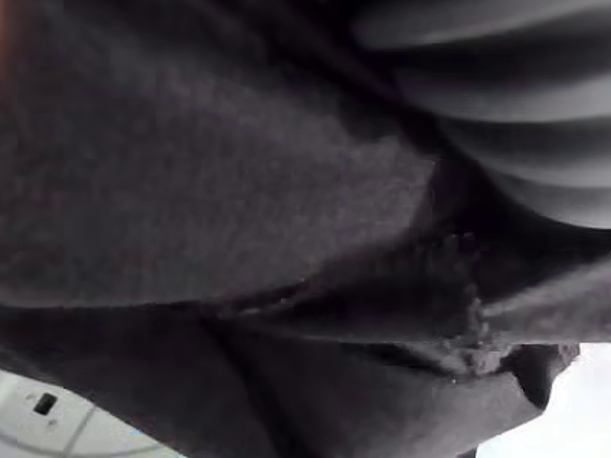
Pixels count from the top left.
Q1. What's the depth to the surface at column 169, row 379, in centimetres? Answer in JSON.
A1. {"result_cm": 8.4}

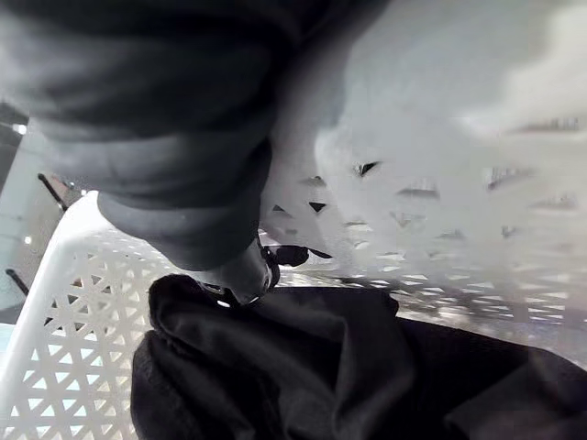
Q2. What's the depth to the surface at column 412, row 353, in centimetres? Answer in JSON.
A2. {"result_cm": 11.7}

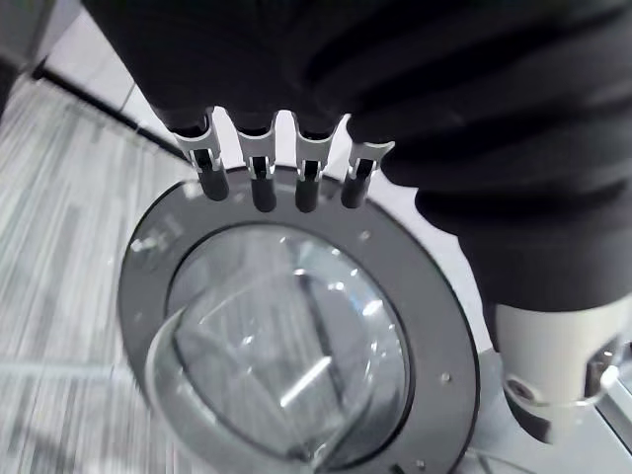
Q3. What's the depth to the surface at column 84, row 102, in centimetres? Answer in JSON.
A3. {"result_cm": 98.9}

